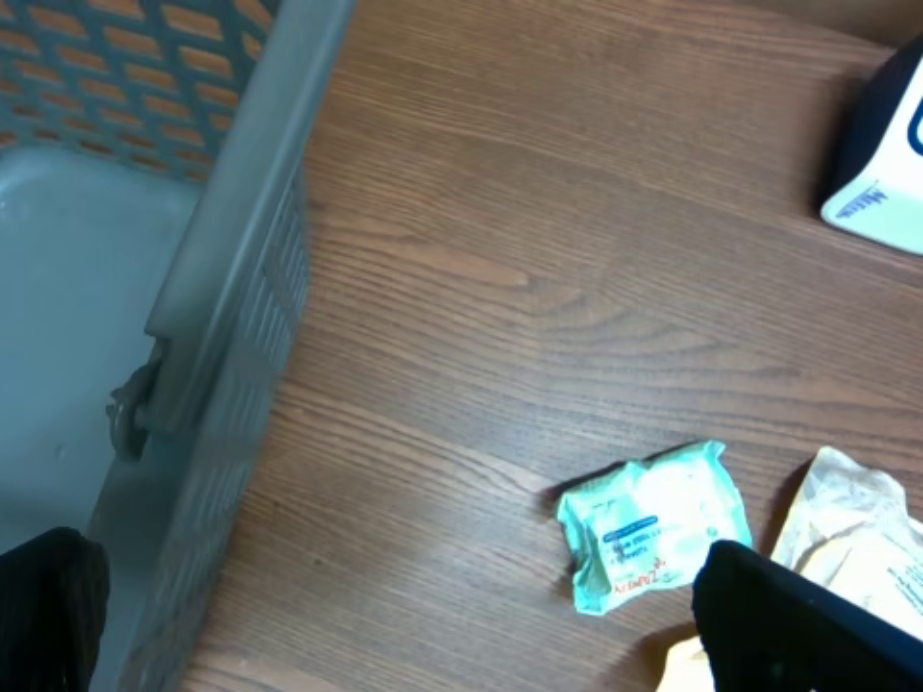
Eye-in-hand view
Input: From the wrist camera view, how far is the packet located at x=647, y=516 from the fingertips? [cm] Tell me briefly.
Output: My estimate: 31.6 centimetres.
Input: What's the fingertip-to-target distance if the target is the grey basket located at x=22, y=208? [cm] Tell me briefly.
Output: About 40.7 centimetres from the grey basket located at x=22, y=208.
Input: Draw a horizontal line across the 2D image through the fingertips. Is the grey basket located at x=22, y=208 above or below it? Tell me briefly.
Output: The grey basket located at x=22, y=208 appears above the fingertips in the 2D image.
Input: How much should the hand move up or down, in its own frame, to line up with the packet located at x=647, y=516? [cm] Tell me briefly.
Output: Shift 17.8 centimetres down.
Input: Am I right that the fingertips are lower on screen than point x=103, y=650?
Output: No.
